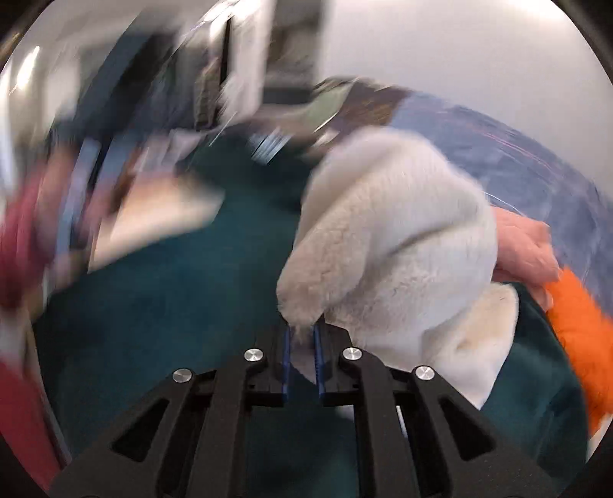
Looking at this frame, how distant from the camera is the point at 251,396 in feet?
0.210

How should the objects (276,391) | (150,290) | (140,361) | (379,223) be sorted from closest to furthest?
(276,391), (379,223), (140,361), (150,290)

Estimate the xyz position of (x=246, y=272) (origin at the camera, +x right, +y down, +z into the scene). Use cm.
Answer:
(-5.1, 2.2, 20.9)

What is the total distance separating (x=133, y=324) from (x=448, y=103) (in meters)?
1.295

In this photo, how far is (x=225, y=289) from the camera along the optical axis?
19.1cm

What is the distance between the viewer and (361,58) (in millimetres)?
1183

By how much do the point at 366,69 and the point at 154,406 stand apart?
172.2 cm

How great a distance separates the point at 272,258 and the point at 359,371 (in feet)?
0.561

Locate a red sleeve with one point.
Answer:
(19, 238)

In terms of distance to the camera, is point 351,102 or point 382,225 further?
point 351,102

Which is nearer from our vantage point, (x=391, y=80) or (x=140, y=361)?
(x=140, y=361)

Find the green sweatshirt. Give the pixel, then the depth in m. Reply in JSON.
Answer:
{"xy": [172, 287], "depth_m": 0.180}

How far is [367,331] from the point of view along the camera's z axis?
0.105 metres

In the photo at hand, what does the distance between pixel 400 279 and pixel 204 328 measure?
0.140 metres

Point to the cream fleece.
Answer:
(395, 238)

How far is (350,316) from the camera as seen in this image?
10.6cm

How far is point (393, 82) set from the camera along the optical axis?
1056 mm

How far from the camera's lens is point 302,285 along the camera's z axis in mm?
102

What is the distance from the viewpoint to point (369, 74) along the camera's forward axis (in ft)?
3.818

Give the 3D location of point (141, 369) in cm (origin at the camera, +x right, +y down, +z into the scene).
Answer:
(-11.5, 8.6, 12.2)
